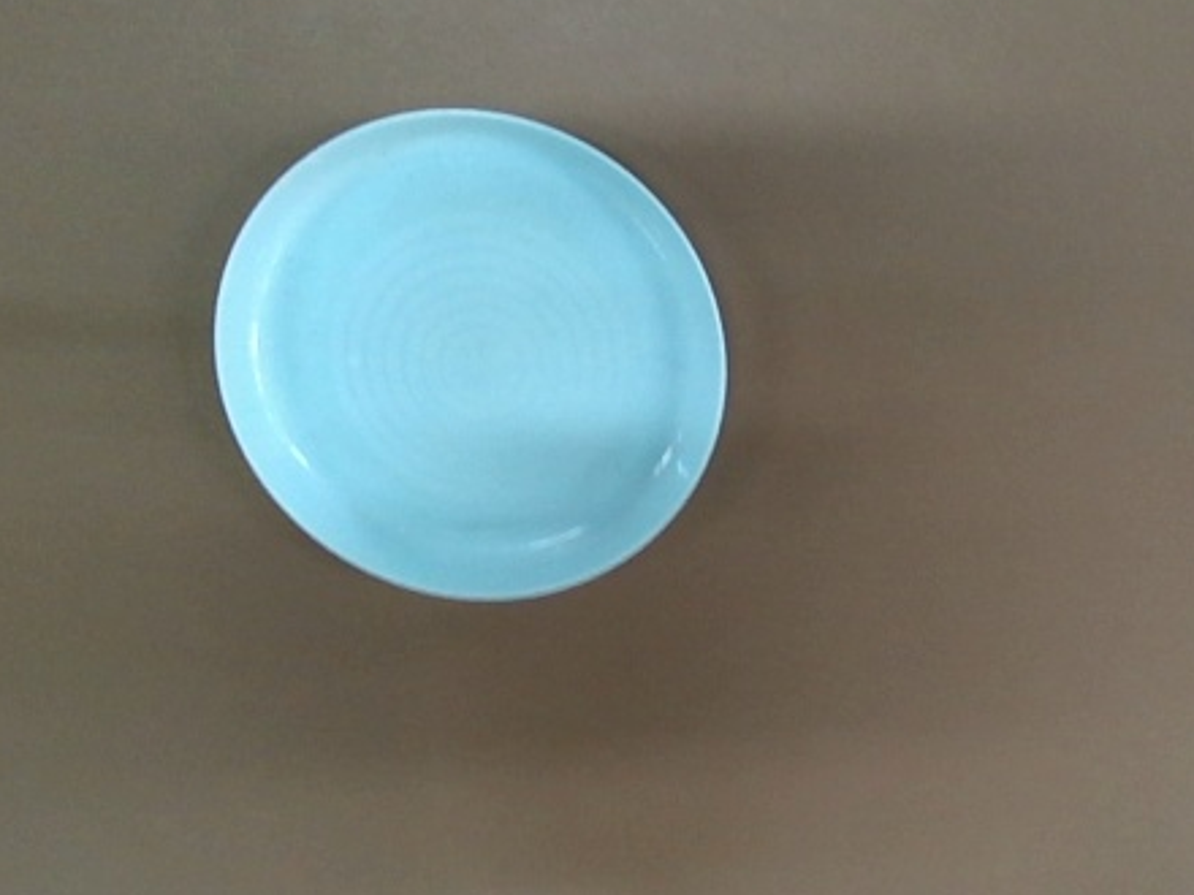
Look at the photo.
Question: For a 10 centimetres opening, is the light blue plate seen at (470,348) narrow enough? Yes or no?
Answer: no

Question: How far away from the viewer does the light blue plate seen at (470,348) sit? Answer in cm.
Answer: Roughly 40.0 centimetres.

